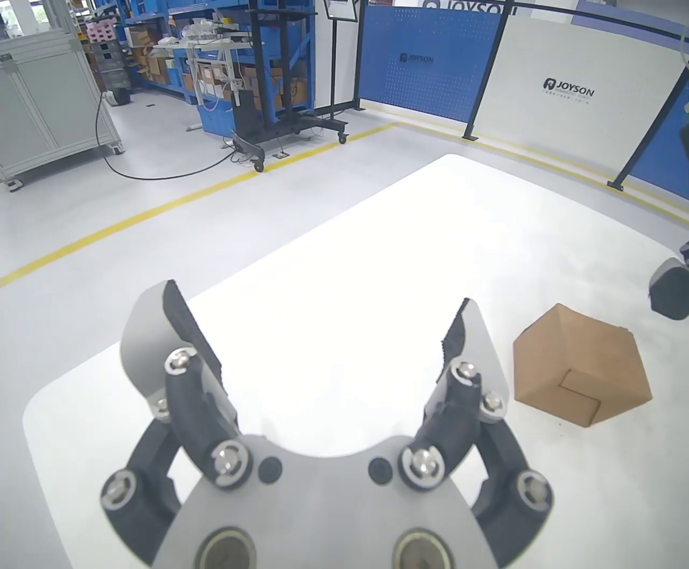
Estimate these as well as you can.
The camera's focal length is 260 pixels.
Estimate how far from the lens the point at (255, 411) is. It's 246 millimeters away.
Which is nearest the camera out of the point at (293, 15) and the point at (192, 89)? It's the point at (293, 15).
Depth estimate for the point at (367, 493), please. The camera is 54 millimeters from the point at (367, 493).
Can you measure the point at (255, 411) to the point at (528, 443)? I'd say 269 millimeters.
